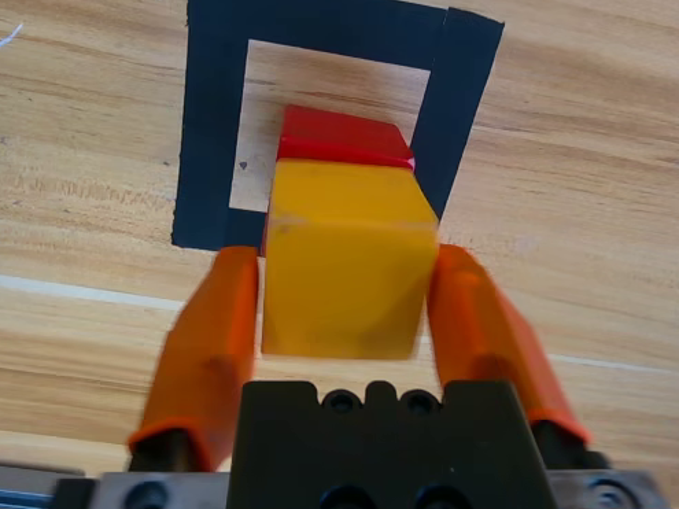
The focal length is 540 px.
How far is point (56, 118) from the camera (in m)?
0.189
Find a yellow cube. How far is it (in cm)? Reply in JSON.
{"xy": [351, 246], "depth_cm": 12.0}
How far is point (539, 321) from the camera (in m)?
0.233
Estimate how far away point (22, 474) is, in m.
0.268
